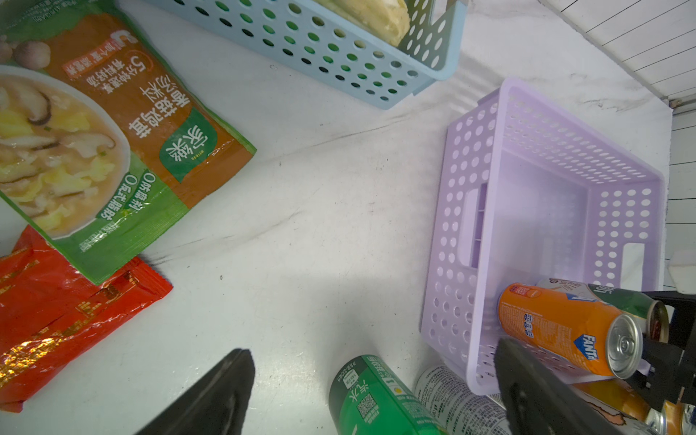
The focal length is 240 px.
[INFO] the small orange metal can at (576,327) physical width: 61 mm
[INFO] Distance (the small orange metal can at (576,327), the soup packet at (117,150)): 392 mm
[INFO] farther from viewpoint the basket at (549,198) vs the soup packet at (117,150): The basket
